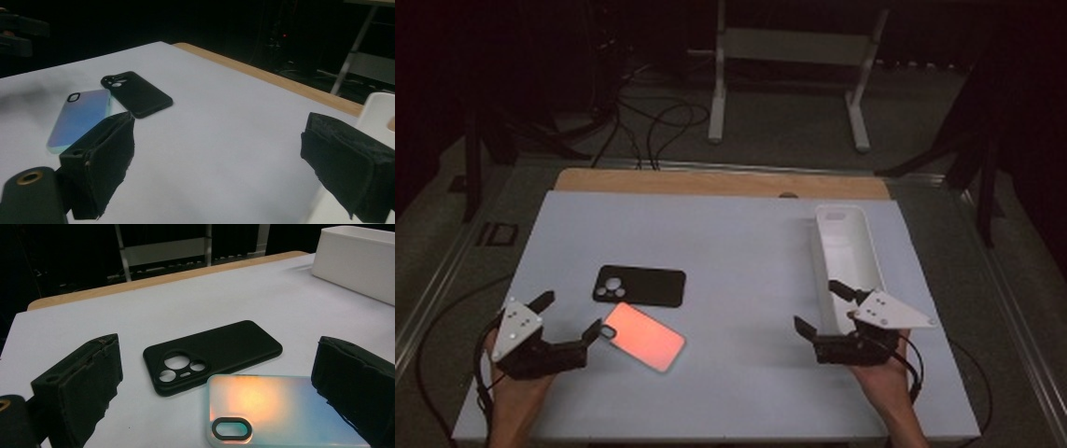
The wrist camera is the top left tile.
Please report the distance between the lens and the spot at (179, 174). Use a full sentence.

The camera is separated from the spot at (179, 174) by 249 millimetres.

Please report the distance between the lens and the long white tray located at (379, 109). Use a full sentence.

The camera is separated from the long white tray located at (379, 109) by 234 millimetres.

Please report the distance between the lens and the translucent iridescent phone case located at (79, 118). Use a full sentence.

The camera is separated from the translucent iridescent phone case located at (79, 118) by 315 millimetres.

